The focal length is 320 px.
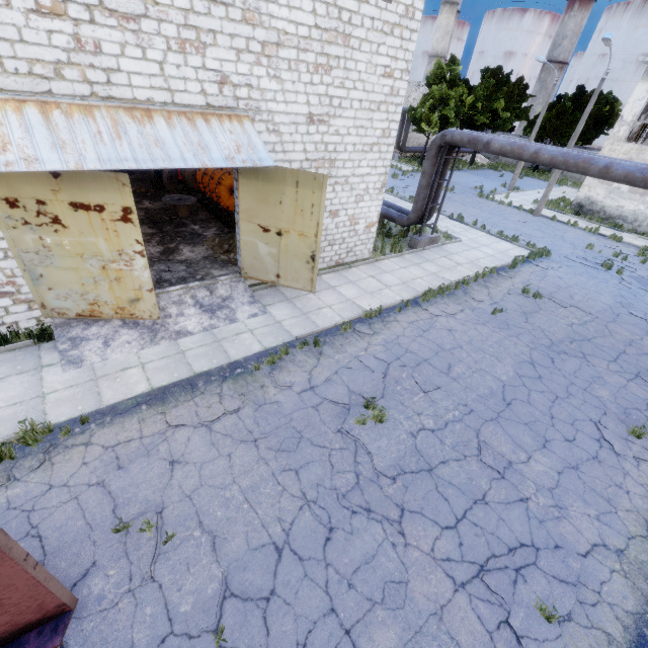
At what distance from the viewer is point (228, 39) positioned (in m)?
7.82

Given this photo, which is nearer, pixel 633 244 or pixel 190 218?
pixel 190 218

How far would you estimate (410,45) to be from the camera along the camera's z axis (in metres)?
10.7

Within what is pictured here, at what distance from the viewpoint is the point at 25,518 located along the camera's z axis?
5.29 m

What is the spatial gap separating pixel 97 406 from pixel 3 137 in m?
5.42

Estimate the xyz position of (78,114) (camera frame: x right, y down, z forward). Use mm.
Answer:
(-5077, -4323, 6699)

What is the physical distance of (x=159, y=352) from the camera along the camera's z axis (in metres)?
8.68

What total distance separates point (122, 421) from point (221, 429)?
209 cm

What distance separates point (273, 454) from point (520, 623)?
15.6 ft

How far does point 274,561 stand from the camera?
5.21 meters

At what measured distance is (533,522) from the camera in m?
6.16

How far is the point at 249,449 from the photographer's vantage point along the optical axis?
6.73 metres

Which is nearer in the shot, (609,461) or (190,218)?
(609,461)

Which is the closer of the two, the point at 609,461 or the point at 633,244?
the point at 609,461

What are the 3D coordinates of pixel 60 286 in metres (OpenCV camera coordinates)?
(-6.68, -0.96, 8.21)

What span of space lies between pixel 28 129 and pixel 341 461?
887 cm

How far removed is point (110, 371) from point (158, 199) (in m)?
12.6

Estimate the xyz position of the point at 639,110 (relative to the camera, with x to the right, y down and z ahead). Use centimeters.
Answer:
(2160, -1460, 2219)

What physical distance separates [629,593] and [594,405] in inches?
189

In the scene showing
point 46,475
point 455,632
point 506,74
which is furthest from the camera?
point 506,74

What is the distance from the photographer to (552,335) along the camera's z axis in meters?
11.5

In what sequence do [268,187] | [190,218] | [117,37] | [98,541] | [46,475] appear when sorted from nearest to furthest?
[98,541]
[46,475]
[117,37]
[268,187]
[190,218]

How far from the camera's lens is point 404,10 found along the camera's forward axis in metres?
9.99
